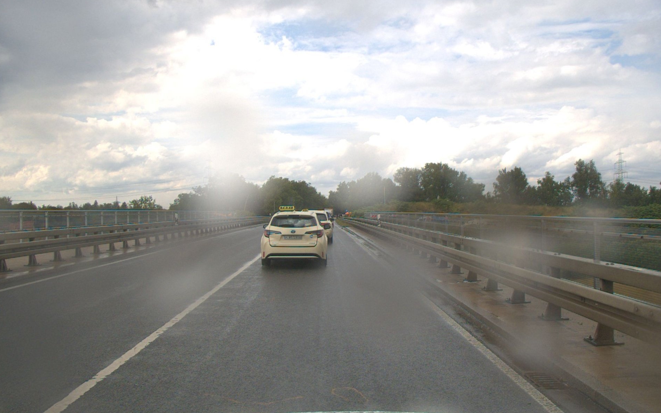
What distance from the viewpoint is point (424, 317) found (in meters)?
7.83

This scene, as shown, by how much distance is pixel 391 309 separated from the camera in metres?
8.56

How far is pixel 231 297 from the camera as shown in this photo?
973 cm

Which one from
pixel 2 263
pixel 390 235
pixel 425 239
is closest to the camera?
pixel 2 263

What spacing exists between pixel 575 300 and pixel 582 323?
0.93 meters

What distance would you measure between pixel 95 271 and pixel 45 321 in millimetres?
6137

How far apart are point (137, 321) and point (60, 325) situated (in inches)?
36.7

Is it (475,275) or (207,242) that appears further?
(207,242)

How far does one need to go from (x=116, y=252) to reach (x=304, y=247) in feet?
25.1

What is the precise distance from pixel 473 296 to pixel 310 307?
2.77 meters

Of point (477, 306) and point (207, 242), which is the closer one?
point (477, 306)

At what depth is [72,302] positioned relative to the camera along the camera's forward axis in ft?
29.7

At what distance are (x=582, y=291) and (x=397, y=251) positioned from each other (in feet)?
43.7

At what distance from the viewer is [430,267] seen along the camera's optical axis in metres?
14.1

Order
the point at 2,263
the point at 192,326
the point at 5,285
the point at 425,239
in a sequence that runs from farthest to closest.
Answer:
the point at 425,239 > the point at 2,263 > the point at 5,285 > the point at 192,326

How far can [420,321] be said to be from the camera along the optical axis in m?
7.73

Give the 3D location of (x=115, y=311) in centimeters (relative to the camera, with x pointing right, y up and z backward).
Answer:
(-319, -149, -838)

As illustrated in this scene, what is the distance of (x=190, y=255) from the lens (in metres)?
18.7

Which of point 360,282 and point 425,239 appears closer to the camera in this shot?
point 360,282

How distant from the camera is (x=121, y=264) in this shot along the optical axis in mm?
15317

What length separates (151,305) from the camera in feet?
29.0

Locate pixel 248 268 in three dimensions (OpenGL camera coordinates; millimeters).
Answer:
(-2061, -1496, -14193)

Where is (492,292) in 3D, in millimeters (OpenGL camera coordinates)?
(2812, -1424, -9716)
